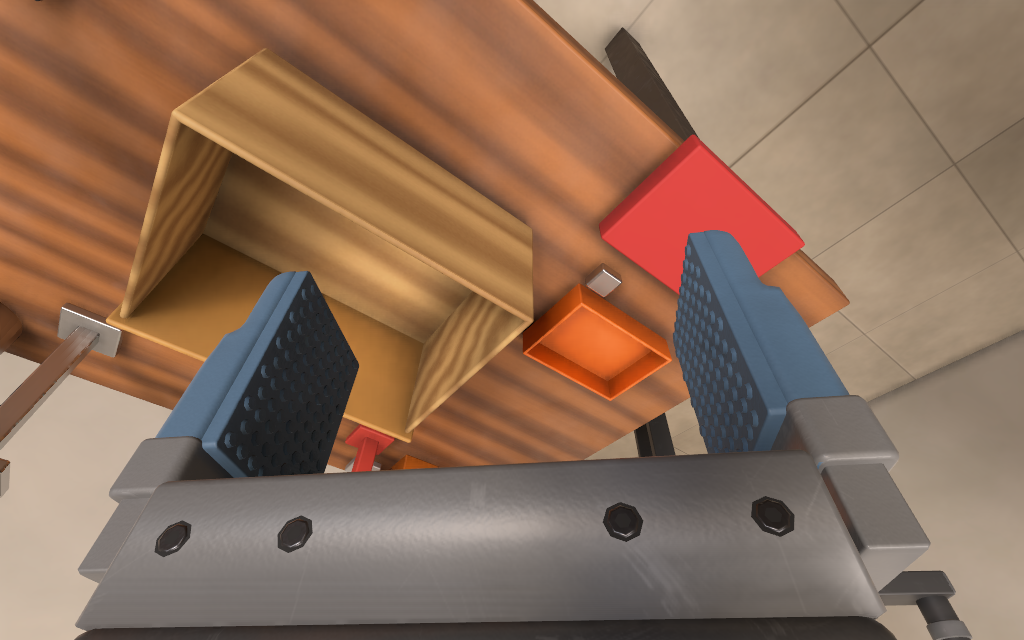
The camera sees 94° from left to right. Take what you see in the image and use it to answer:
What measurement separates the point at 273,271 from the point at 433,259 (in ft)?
0.571

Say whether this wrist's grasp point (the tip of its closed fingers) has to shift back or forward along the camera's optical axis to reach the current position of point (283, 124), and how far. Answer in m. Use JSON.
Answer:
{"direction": "forward", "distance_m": 0.089}

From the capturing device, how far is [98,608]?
6.0 centimetres

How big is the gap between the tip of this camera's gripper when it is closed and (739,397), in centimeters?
6.5

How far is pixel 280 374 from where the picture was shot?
4.22 inches

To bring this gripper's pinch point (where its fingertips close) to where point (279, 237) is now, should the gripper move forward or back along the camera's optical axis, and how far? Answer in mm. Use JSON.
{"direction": "forward", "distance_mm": 193}

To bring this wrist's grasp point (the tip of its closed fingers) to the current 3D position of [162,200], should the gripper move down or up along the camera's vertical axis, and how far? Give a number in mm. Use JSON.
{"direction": "up", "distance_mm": 50}

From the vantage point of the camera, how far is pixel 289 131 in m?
0.220

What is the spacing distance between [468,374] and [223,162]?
0.616ft

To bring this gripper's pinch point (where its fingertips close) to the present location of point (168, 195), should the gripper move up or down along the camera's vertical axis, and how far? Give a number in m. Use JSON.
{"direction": "up", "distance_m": 0.054}

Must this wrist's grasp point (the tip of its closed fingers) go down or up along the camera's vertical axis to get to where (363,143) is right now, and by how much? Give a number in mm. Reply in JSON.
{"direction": "up", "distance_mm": 90}

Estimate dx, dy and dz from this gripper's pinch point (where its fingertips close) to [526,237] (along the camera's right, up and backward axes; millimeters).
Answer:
(12, 50, -175)

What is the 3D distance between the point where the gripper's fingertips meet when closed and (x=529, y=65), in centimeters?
18.7

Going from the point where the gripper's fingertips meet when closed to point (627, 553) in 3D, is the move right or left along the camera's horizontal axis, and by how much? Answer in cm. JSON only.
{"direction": "right", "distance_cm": 1.6}

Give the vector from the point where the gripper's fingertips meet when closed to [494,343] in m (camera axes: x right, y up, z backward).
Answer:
(-0.007, -0.017, -0.144)

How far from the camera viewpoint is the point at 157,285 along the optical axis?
28.5 centimetres

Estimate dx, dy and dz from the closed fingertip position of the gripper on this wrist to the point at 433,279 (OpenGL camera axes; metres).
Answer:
(-0.054, 0.026, -0.215)

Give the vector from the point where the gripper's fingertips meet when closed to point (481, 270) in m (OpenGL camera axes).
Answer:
(-0.013, 0.023, -0.120)

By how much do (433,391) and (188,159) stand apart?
0.608 feet

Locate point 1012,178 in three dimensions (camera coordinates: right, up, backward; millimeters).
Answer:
(1189, 336, -1134)
